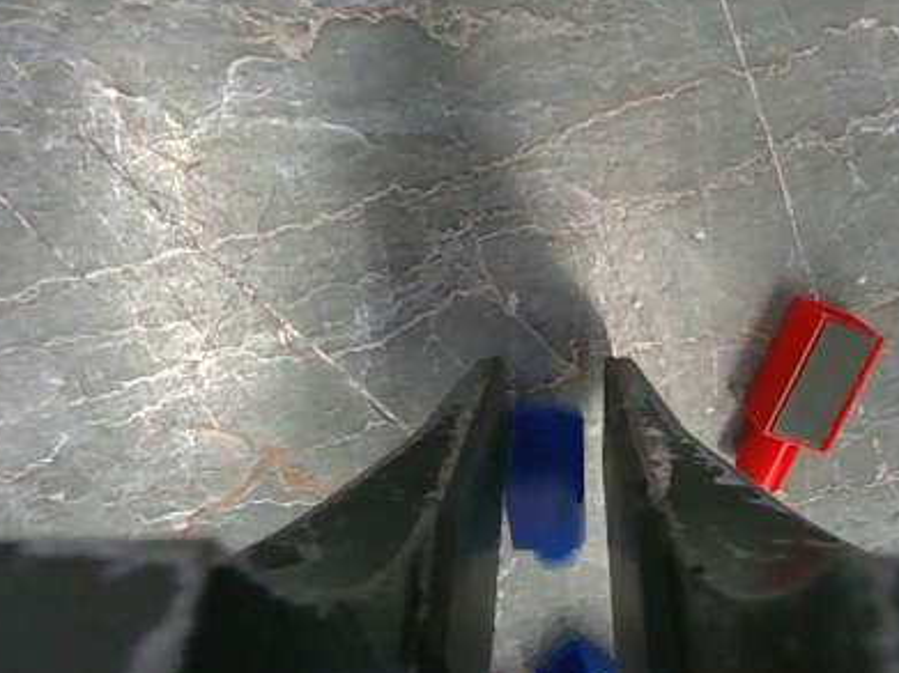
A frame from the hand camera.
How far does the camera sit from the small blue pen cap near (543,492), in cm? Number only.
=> 13.9
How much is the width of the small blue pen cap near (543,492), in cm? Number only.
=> 1.1
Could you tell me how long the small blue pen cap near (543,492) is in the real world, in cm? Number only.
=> 2.6
